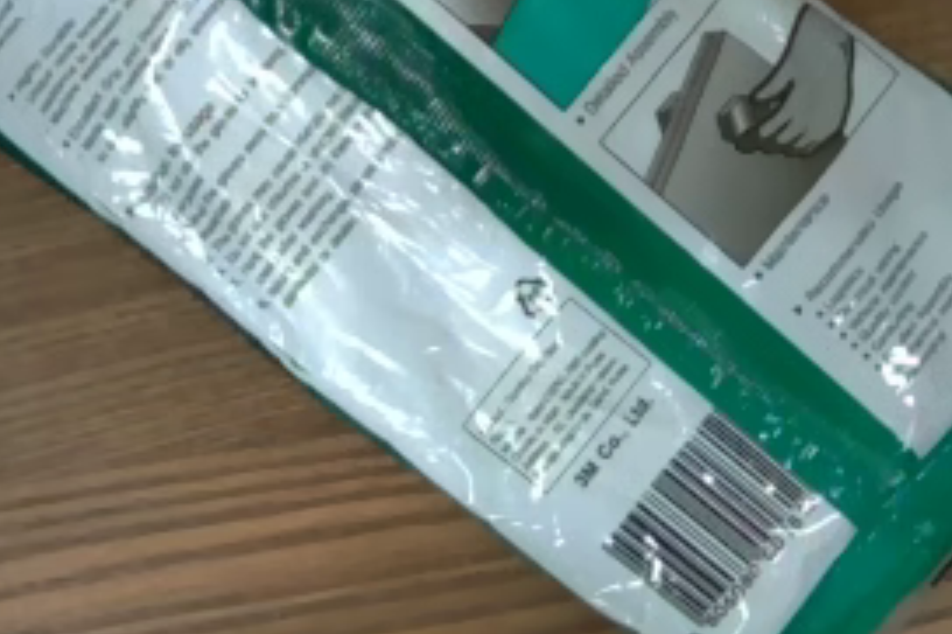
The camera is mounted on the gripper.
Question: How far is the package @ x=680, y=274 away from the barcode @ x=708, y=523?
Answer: 0.051 m

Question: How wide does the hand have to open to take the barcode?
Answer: 0.035 m

